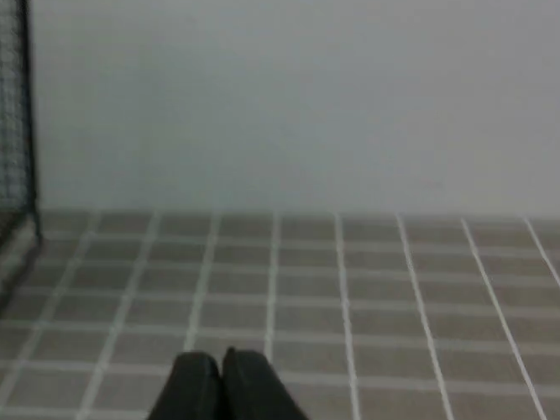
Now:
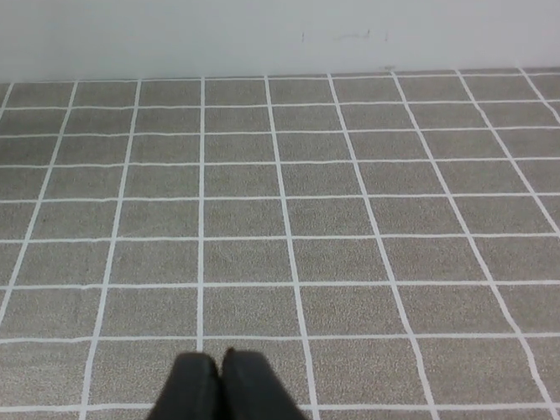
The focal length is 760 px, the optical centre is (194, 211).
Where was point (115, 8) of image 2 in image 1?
[197, 148]
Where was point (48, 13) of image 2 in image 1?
[135, 150]
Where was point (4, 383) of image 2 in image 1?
out of view
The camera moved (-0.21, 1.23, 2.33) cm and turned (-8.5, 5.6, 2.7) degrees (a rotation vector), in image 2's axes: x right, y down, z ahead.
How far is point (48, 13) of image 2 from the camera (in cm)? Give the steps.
In image 1: (135, 150)
Lens distortion: small
Corrected for the turn = (135, 150) rotated by (8.5, -5.6, -2.7) degrees = (51, 37)
Disparity in y = 37 - 13 = 24 px
Pixels from centre = 37 - 211 = -174 px
Depth = (focal length * move down - pixels from centre * move ahead) / disparity = (760 * 1.23 - (-174) * 2.33) / 24 = (934.8 - (-405.42)) / 24 = 1340.22 / 24 = 55.8 cm
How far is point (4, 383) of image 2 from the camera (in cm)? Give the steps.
In image 1: out of view, so can't triangulate
Depth ≈ 33.8 cm
